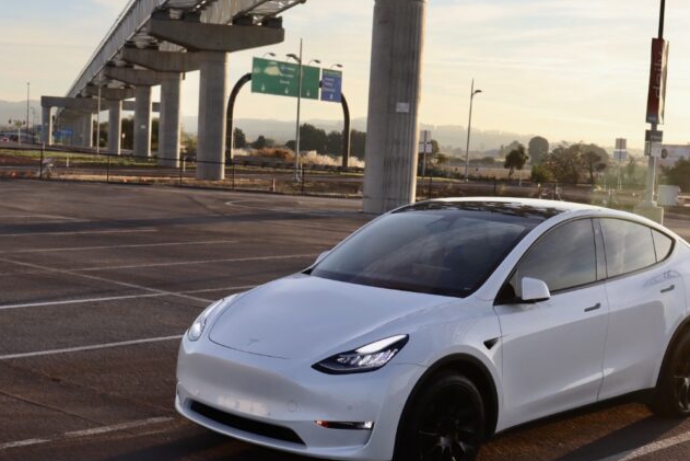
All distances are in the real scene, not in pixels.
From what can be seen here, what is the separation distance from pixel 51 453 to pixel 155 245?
43.6 ft

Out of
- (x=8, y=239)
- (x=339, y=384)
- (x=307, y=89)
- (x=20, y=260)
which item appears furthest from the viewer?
(x=307, y=89)

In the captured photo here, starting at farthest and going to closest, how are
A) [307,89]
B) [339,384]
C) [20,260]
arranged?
[307,89] → [20,260] → [339,384]

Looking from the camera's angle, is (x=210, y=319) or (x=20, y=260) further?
(x=20, y=260)

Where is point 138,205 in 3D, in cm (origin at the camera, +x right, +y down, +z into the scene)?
(-564, -68, 3019)

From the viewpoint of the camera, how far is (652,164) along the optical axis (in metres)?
31.3

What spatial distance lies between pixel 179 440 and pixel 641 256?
350cm

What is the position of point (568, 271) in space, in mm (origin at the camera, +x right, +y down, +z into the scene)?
(1464, 267, 7288)

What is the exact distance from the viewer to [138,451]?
6.83m

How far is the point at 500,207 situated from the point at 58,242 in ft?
43.9

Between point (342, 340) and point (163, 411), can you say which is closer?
point (342, 340)

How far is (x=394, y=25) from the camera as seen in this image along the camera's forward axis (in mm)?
30176

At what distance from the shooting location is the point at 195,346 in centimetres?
654

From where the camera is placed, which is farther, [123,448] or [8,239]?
[8,239]

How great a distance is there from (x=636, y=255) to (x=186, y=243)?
13615mm

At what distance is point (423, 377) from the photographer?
606 cm

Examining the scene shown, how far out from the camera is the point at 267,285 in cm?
712

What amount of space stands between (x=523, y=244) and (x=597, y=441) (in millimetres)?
1560

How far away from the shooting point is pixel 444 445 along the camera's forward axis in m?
6.27

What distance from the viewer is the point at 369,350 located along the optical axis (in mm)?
6031

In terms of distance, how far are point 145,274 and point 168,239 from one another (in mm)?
5570

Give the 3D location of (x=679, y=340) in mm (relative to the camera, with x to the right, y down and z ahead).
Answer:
(2428, 795, 8051)

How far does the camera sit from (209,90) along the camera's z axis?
5415 cm
